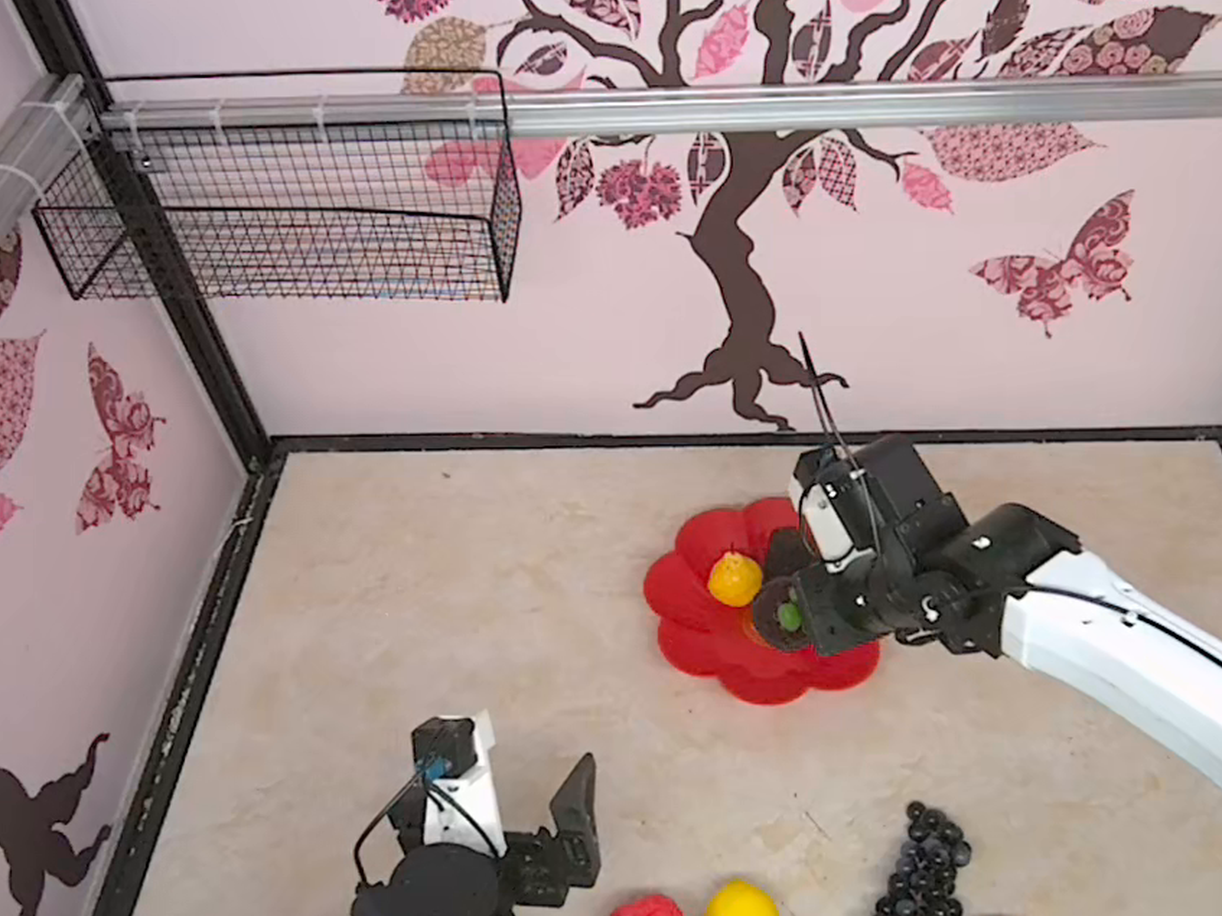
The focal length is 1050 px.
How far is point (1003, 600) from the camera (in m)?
0.582
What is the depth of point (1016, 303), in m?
1.166
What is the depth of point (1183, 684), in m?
0.521
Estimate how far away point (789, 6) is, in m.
0.903
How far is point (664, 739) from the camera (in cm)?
98.7
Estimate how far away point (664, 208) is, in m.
1.064
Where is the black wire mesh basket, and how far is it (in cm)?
(269, 181), 95.2 cm
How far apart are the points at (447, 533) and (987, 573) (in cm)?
72.1
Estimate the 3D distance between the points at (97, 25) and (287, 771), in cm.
67.2
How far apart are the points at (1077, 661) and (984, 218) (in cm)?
65.2
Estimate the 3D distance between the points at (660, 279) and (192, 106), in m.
0.460
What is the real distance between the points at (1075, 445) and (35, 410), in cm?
106.1
